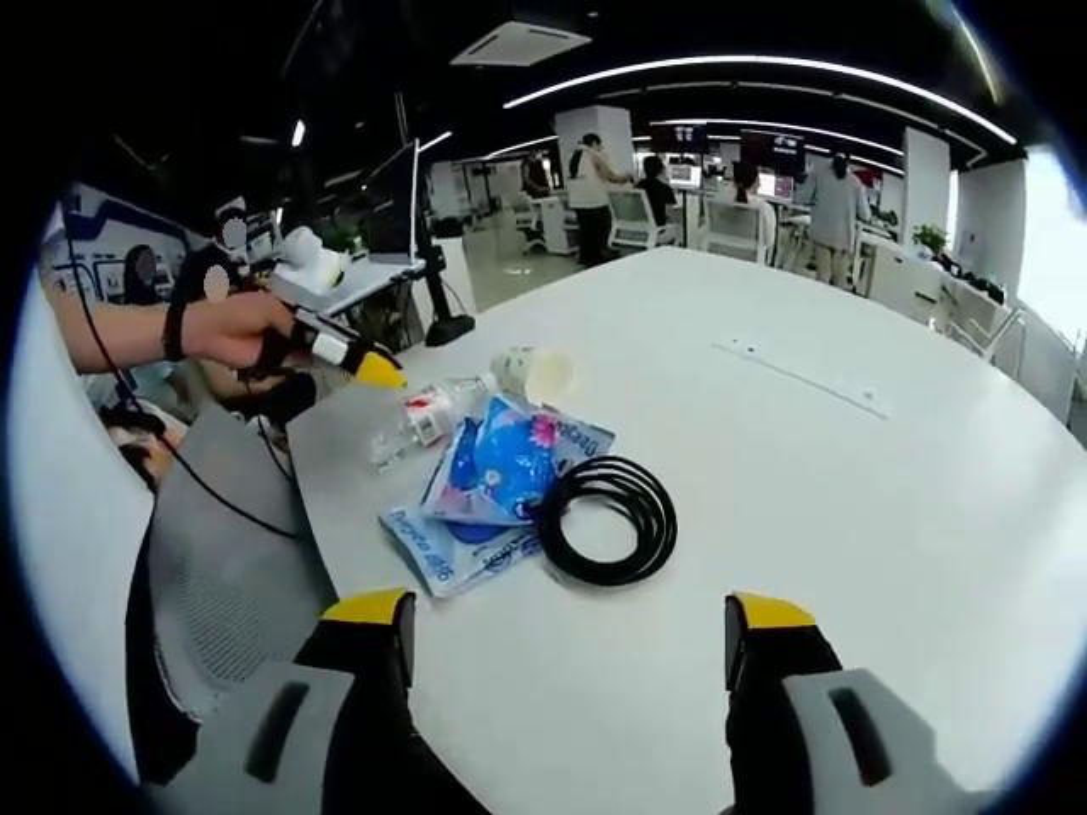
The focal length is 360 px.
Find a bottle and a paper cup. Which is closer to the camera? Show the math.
Bottle: at (428, 416), depth ≈ 36.8 cm
Paper cup: at (537, 374), depth ≈ 40.6 cm
Depths: 36.8 < 40.6
Closer to the camera: bottle
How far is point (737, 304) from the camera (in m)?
0.630
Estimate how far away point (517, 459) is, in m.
0.335
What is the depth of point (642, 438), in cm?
36.8
